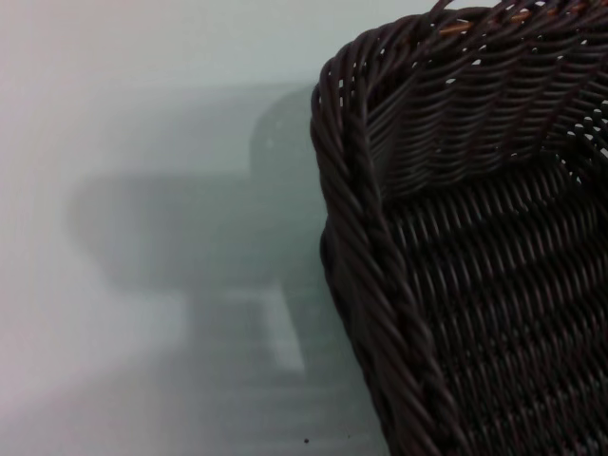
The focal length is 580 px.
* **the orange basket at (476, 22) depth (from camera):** 18.1 cm
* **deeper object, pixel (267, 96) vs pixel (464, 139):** pixel (267, 96)
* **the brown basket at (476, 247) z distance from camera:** 26.1 cm
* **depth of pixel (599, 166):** 27.6 cm
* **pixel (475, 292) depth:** 25.3 cm
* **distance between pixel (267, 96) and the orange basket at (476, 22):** 12.6 cm
